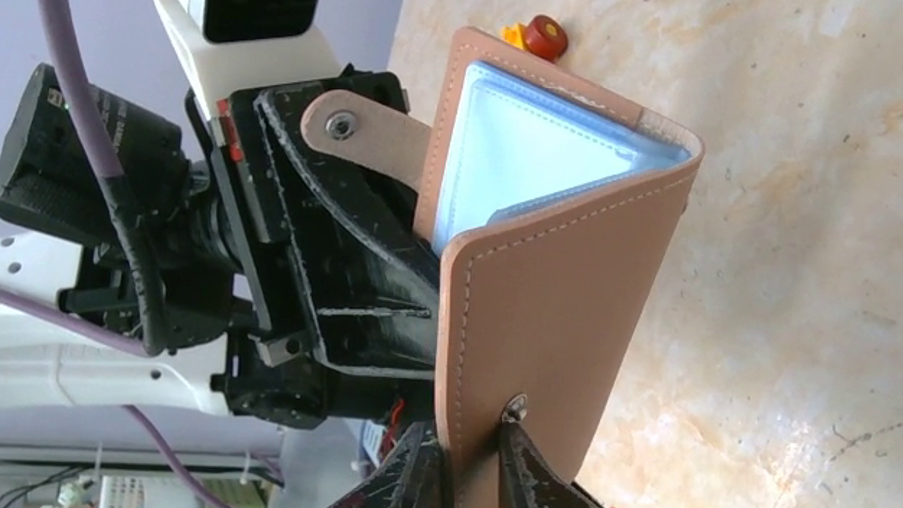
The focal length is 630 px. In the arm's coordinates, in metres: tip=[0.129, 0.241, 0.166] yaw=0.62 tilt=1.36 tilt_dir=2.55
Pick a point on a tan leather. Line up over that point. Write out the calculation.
Tan leather: at (384, 146)
Where the gripper would land: (836, 467)
Error right in the image ≈ -0.043 m
Error up in the image ≈ 0.101 m
Image right, in the arm's axes = (cos(yaw), sin(yaw)) = (cos(0.62), sin(0.62)) = (0.814, 0.581)
Image up, in the arm's axes = (-sin(yaw), cos(yaw)) = (-0.581, 0.814)
Move = error right * image right + error up * image up = -0.043 * (0.814, 0.581) + 0.101 * (-0.581, 0.814) = (-0.094, 0.057) m
New position = tip + move = (0.129, 0.241) + (-0.094, 0.057) = (0.035, 0.298) m
Length of the move = sqrt((-0.094)^2 + 0.057^2) = 0.110 m
Lined up before the move (within 0.02 m)? 0.110 >= 0.02, so no
